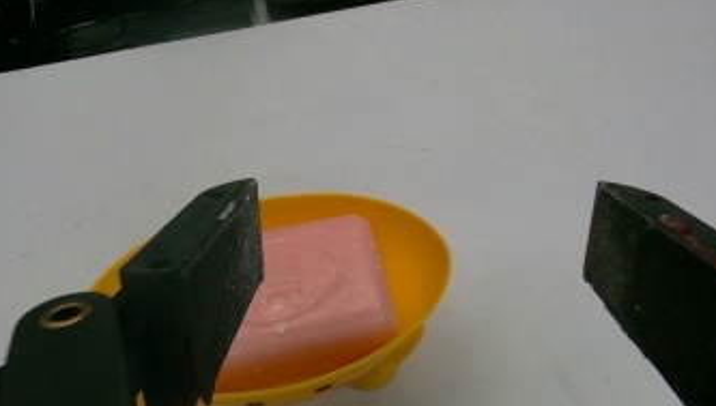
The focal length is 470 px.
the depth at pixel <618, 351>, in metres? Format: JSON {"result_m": 0.203}
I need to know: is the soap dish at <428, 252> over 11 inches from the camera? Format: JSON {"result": false}
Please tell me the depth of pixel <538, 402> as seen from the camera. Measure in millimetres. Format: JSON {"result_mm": 191}
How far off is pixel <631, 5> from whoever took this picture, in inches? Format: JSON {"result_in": 15.8}
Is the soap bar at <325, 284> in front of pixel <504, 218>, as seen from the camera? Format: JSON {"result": true}
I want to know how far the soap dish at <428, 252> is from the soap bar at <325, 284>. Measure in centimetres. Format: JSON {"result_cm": 4.2}
